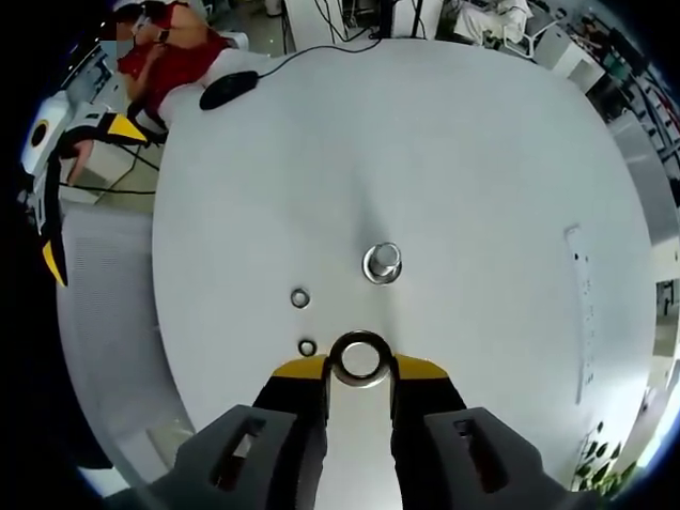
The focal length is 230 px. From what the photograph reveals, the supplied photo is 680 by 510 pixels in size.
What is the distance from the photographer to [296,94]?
0.27m

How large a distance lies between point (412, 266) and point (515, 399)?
22.2 cm

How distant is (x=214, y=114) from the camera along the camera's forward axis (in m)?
0.28

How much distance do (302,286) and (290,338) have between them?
54 mm

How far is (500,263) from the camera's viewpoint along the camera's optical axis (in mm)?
203

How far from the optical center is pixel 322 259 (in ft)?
0.73

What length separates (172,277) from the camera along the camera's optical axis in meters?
0.24

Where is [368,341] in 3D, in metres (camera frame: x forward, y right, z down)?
(0.127, 0.016, 0.051)

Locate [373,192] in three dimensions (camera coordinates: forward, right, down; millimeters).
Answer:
(229, 35, -65)

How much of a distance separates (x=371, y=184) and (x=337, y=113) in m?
0.12

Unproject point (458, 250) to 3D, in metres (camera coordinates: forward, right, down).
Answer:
(0.210, 0.120, -0.005)

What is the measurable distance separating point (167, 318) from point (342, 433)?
25.9 centimetres

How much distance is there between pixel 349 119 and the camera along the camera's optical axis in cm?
25.0

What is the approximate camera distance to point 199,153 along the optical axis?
0.878ft

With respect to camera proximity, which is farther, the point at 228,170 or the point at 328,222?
the point at 228,170

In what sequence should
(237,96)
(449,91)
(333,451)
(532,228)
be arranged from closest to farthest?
(333,451) < (532,228) < (449,91) < (237,96)

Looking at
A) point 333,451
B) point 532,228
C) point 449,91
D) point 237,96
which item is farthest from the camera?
point 237,96

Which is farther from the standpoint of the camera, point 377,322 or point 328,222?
point 328,222

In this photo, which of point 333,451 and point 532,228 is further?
point 532,228

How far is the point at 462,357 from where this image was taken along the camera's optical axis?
0.19 meters

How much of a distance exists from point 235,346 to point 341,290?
13.3 centimetres

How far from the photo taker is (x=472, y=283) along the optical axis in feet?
0.67

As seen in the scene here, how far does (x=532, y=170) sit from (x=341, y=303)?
12.48 inches
